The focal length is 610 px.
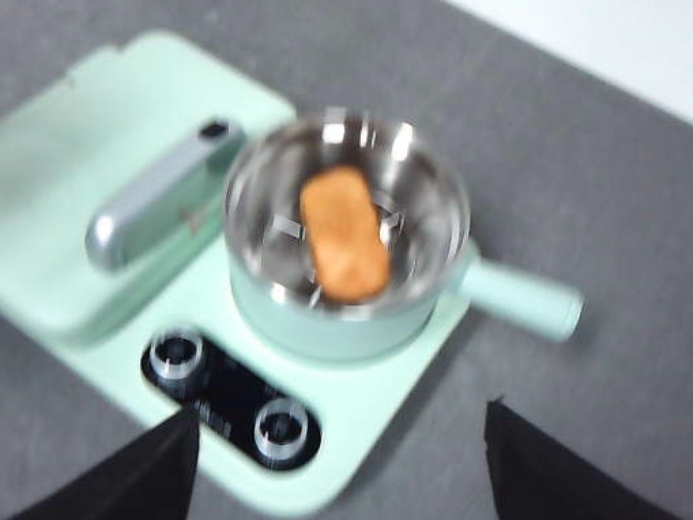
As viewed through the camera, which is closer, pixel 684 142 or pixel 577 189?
pixel 577 189

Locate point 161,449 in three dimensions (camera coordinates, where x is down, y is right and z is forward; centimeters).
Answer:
(3.1, -3.0, 9.9)

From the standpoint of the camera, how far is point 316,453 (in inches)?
15.24

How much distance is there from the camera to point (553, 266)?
54.8cm

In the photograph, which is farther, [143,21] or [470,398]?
[143,21]

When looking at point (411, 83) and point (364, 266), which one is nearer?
point (364, 266)

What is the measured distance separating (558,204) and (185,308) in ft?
1.18

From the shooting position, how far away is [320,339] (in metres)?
0.38

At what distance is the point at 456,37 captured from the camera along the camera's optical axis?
2.294ft

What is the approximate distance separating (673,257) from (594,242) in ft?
0.24

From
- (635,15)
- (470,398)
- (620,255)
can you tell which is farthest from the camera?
(635,15)

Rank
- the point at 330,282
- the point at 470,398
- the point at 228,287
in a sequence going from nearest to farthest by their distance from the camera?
the point at 330,282 < the point at 228,287 < the point at 470,398

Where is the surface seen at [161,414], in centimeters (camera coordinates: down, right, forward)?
(9.9, -11.9, 39.1)

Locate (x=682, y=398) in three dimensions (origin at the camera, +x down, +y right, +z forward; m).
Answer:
(0.111, 0.270, 0.494)

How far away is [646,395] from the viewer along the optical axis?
1.614 ft

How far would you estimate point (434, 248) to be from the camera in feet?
1.33

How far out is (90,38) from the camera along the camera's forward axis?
0.64 meters

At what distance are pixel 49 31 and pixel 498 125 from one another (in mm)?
471

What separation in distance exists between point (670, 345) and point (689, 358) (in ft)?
0.06

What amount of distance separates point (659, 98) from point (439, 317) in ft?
1.35

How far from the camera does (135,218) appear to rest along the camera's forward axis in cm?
38.6

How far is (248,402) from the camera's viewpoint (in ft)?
1.30

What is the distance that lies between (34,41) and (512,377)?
567mm
